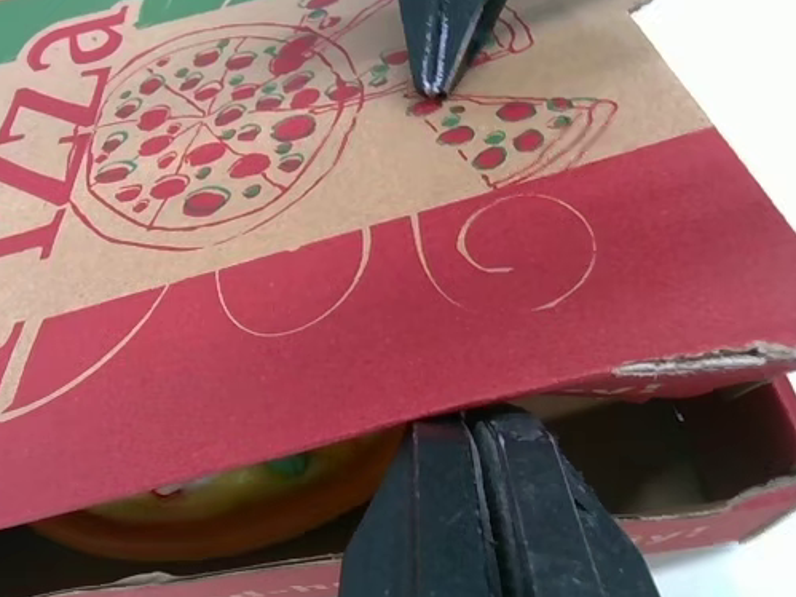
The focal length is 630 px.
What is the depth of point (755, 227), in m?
0.098
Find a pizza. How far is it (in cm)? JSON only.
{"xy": [227, 120], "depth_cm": 15.4}
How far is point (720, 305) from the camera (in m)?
0.090
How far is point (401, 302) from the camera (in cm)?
10.4
